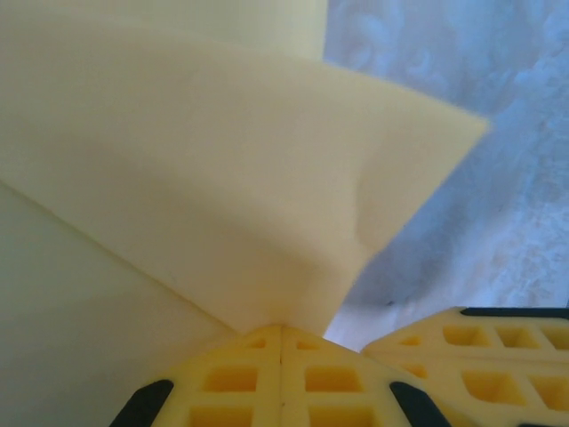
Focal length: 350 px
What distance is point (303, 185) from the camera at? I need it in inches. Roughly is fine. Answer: 4 inches
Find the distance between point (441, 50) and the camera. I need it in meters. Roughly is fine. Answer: 0.12 meters
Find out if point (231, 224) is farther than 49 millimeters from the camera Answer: yes
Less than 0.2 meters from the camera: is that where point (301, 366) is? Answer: yes
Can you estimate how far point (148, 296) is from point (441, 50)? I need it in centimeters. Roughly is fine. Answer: 12 centimeters
